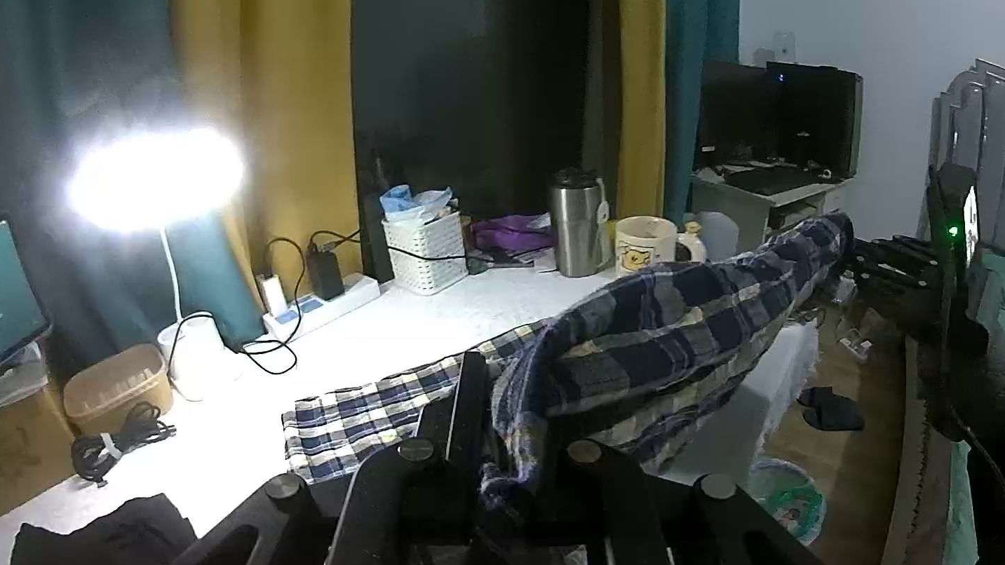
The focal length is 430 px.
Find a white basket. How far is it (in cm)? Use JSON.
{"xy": [424, 248], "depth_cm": 63.7}
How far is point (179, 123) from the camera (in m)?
0.366
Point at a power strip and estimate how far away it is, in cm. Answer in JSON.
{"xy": [320, 304], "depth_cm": 60.9}
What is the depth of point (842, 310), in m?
1.660
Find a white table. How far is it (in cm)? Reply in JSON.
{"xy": [236, 425], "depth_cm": 39.4}
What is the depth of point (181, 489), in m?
0.293
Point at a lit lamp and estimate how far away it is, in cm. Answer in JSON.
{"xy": [159, 179], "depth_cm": 35.5}
